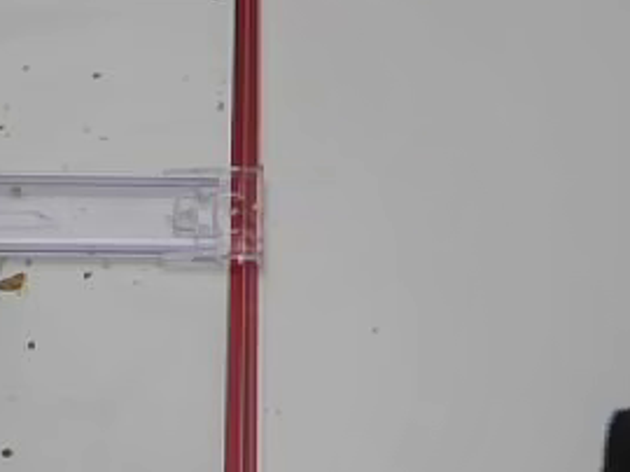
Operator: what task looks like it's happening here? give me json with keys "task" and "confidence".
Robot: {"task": "unclear, maybe handling or inspecting a clear plastic part", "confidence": "low"}
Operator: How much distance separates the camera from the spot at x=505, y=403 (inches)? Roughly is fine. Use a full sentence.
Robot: The spot at x=505, y=403 has a depth from the camera of 14 in.
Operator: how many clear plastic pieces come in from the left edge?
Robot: there's just one.
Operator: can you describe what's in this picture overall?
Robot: it's a close view of a pale grey-white surface with a dark red strip running from top to bottom, left of the middle. a clear plastic piece comes in from the left edge and overlaps the strip. there are small dark specks, mostly on the left side, and something black pokes in at the bottom right corner.
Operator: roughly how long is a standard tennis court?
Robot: a standard tennis court is about 23.8 metres (78 feet) long.
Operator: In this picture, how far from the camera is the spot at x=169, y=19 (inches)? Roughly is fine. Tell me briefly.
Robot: The depth at the spot at x=169, y=19 is 17 in.
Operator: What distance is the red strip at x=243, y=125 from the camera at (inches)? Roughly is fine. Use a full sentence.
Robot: The distance from the camera to the red strip at x=243, y=125 is 16 in.
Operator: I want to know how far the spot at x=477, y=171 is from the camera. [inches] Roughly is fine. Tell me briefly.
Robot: The spot at x=477, y=171 is at a depth of 16 in.
